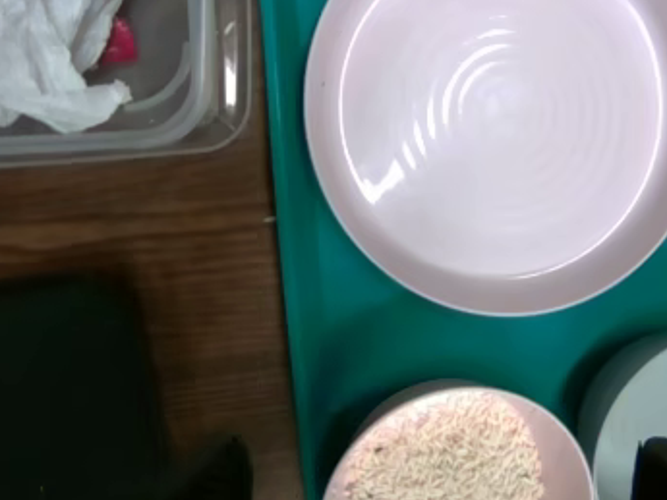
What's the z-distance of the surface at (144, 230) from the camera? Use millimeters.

~294 millimeters

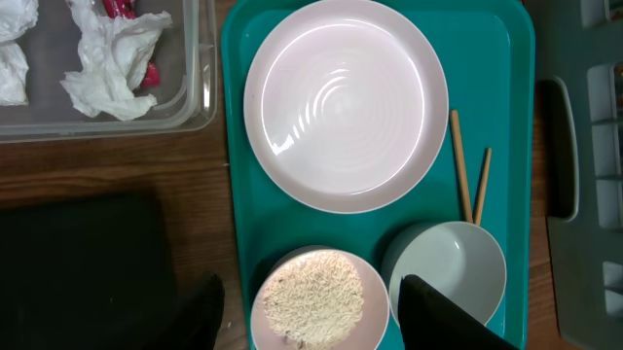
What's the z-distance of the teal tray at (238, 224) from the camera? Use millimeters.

~281 millimeters

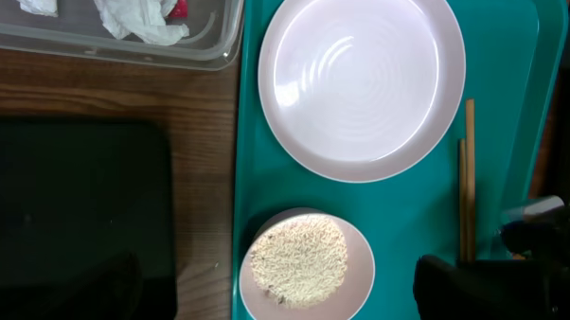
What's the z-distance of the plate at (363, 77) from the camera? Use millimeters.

~280 millimeters

